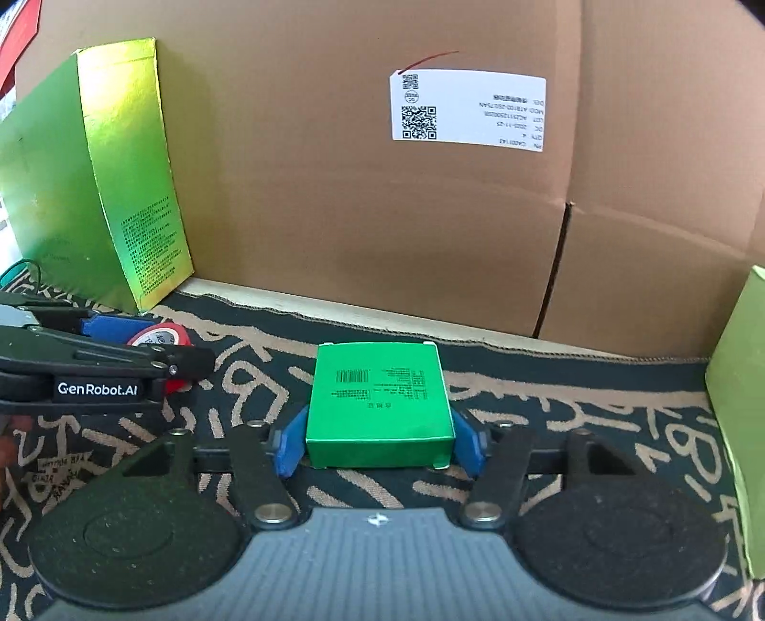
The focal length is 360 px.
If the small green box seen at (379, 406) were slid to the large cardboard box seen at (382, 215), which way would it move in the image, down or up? up
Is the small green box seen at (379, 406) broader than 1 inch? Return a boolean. true
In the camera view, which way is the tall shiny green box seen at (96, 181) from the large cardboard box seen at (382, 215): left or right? left
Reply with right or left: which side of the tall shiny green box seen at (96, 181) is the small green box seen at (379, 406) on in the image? right
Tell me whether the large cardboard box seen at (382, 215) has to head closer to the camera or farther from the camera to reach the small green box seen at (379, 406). closer
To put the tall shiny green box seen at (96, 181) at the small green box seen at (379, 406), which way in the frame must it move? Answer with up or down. down
